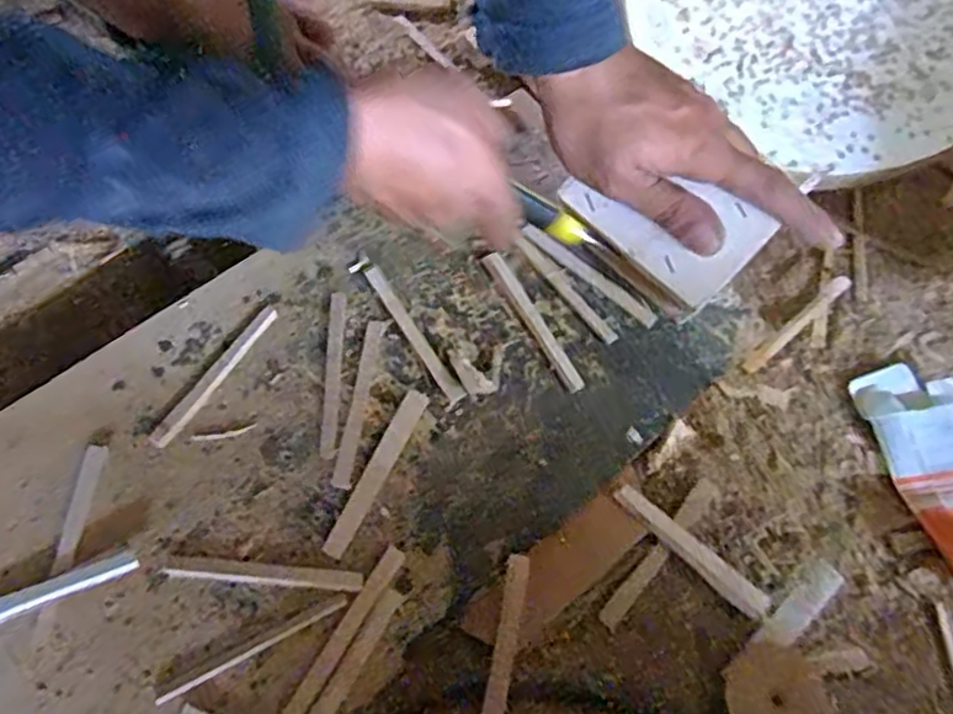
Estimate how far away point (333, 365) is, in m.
0.396
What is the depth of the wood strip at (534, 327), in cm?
42.5
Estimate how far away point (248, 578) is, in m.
0.355
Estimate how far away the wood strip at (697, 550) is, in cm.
38.2
